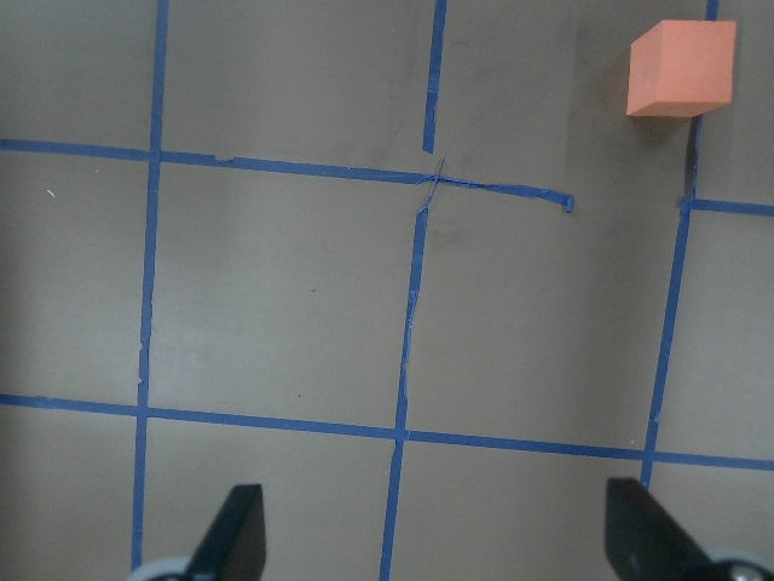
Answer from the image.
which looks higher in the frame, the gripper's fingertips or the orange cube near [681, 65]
the orange cube near [681, 65]
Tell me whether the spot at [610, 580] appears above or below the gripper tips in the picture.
below
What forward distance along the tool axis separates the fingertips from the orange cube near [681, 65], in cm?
approximately 30.2 cm
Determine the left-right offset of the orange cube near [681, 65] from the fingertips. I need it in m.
right 0.213 m
